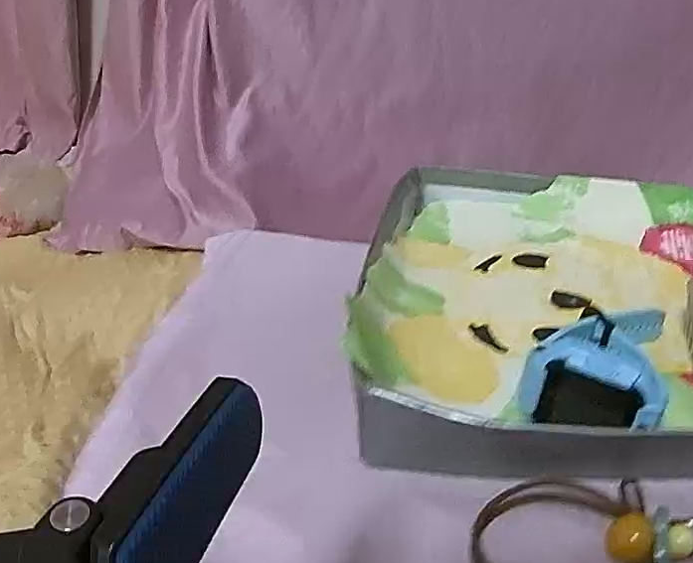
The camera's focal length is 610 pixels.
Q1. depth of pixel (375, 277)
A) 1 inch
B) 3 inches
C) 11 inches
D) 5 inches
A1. C

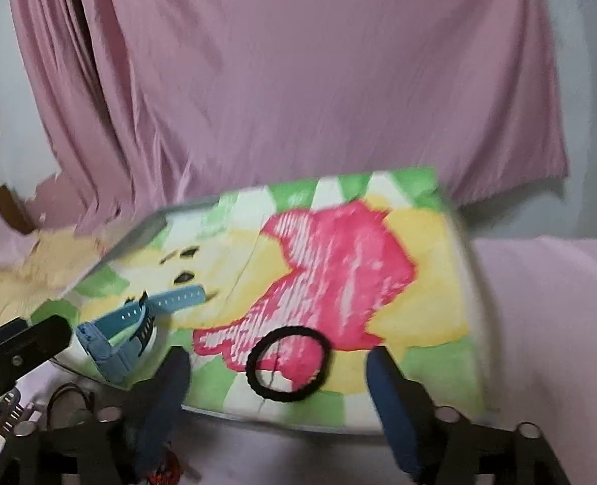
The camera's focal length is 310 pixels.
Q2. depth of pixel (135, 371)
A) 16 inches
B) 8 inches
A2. B

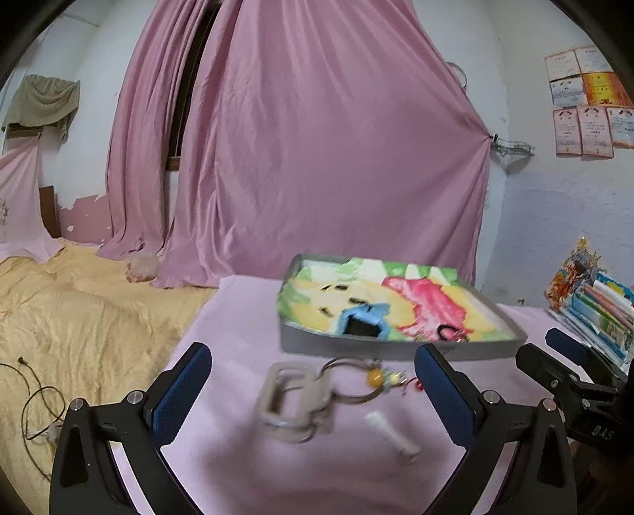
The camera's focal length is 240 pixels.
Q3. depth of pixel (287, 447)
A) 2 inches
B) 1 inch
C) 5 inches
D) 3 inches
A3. C

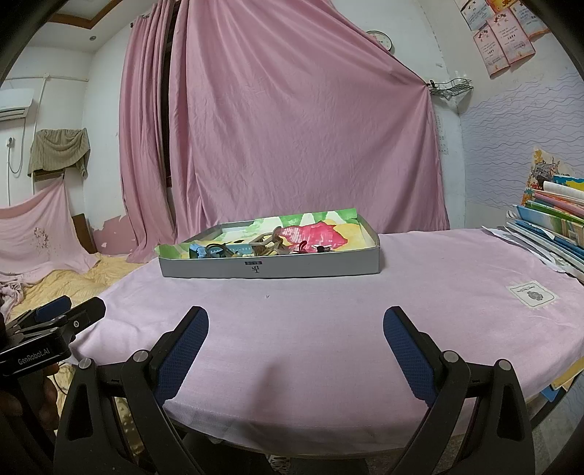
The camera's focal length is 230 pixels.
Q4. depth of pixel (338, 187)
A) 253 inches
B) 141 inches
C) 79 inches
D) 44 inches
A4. D

